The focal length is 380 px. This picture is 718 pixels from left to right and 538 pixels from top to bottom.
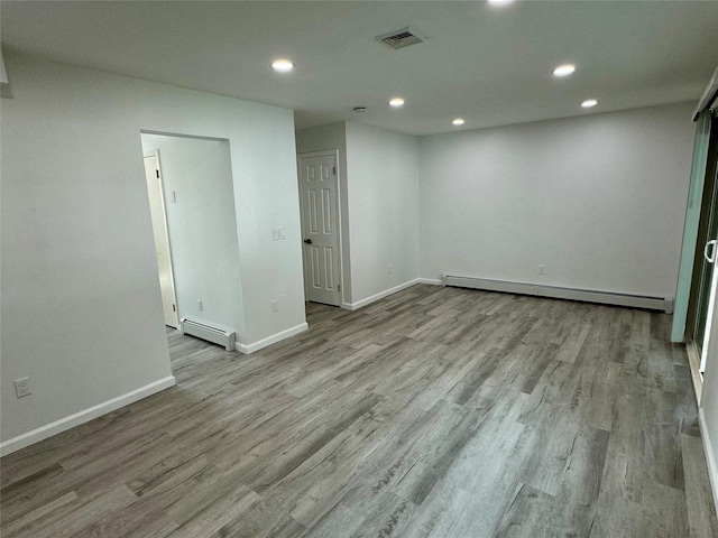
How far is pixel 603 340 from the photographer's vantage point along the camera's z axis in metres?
3.85

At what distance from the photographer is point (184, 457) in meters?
2.29

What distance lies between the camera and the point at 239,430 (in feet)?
8.34

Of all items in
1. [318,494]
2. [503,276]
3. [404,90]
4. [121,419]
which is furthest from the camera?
[503,276]

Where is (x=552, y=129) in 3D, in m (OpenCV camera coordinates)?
(2.63, -1.90, 5.10)

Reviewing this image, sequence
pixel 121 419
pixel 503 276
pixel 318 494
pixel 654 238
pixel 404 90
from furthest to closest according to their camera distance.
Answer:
pixel 503 276
pixel 654 238
pixel 404 90
pixel 121 419
pixel 318 494

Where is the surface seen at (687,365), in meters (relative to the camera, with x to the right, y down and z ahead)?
(2.83, 0.84, 3.24)

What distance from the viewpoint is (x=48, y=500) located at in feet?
6.57

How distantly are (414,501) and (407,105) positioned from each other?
140 inches

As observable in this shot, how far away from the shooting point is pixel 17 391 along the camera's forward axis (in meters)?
2.39

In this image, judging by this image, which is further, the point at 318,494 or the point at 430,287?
the point at 430,287

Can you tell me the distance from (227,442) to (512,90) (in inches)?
146

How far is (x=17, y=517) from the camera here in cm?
189

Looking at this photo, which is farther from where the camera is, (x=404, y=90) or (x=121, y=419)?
(x=404, y=90)

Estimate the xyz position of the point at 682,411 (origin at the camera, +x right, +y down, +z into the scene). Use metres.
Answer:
(2.22, 0.98, 2.57)

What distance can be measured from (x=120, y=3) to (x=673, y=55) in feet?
11.3

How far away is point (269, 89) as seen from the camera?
316 centimetres

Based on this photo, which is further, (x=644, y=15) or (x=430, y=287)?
(x=430, y=287)

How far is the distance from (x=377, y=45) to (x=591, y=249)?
423 centimetres

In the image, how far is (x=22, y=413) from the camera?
7.97 ft

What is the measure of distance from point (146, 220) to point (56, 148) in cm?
71

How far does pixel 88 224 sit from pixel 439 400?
283 cm

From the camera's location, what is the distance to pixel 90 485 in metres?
2.10
